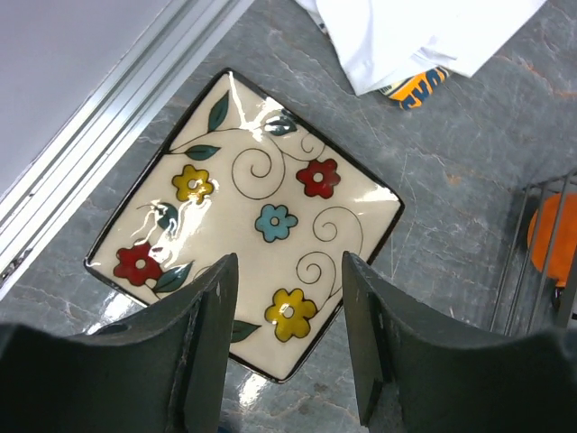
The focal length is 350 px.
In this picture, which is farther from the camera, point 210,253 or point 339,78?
point 339,78

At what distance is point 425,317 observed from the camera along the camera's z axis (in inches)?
3.22

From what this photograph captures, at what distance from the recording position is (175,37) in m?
0.31

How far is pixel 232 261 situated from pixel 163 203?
0.19 m

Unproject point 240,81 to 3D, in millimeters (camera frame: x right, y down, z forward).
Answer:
(-46, -118, 304)

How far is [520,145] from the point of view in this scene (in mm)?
376

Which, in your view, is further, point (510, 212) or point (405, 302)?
point (510, 212)

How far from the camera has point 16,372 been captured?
3.5 centimetres

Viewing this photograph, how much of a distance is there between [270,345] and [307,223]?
0.12 m

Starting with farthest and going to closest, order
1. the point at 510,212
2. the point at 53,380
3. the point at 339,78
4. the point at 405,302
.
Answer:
the point at 510,212 → the point at 339,78 → the point at 405,302 → the point at 53,380

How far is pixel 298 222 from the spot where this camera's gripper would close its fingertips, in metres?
0.18

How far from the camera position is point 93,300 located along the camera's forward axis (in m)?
0.31

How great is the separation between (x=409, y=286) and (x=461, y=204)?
0.10m

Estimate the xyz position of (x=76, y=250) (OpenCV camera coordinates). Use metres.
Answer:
(-0.189, 0.028, 0.305)

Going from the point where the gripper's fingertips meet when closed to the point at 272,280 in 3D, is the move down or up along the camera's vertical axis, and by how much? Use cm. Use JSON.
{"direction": "down", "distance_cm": 3.9}

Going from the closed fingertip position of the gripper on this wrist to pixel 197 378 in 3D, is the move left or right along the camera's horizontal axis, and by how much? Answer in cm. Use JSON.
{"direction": "left", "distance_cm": 2.2}

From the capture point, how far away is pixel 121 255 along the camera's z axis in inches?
11.69

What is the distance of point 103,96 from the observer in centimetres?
30.5

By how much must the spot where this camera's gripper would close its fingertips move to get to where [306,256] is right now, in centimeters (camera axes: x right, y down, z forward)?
(1.3, 1.8, 18.1)

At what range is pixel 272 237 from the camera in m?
0.33

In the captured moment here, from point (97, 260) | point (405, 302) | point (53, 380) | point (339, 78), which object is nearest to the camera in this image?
point (53, 380)

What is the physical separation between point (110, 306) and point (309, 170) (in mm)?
215

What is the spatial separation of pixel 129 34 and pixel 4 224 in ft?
0.66

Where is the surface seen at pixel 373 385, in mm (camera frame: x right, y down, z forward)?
(21, 44, 92)

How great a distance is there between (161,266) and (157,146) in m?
0.11

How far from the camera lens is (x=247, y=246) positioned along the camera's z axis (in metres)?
0.32

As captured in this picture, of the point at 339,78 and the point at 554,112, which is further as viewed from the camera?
the point at 554,112
